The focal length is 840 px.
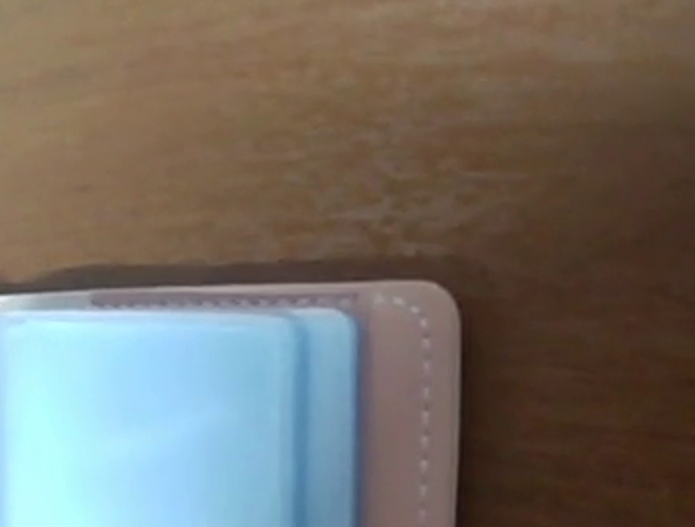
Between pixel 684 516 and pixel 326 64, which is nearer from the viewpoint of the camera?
pixel 684 516

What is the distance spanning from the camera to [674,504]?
89mm

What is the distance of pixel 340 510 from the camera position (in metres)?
0.100

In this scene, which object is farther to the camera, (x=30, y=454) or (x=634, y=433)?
(x=30, y=454)

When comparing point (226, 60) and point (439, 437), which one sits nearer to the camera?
point (439, 437)

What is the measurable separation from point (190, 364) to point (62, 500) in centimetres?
3.4

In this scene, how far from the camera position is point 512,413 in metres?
0.099

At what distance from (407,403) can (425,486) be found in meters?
0.010

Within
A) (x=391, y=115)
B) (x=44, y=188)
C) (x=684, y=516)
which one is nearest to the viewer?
(x=684, y=516)

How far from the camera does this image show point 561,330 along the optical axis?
0.319 ft

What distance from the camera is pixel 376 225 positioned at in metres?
0.109

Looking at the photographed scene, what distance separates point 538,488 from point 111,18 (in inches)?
3.95

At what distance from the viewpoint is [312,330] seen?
0.103 metres

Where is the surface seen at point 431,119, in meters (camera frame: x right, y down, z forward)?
(0.011, -0.019, 0.107)

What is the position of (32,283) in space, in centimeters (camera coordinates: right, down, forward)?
(-5.4, 0.3, 13.7)

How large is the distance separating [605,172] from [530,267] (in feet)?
0.049

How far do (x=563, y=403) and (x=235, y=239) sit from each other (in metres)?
0.051

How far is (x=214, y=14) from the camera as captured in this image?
4.87 inches

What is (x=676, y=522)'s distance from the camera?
0.291 feet

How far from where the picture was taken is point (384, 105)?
110 mm

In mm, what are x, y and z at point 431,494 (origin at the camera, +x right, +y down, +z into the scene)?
(10, 28, 99)

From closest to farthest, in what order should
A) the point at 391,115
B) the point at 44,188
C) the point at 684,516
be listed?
the point at 684,516
the point at 391,115
the point at 44,188

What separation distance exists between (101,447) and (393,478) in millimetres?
44
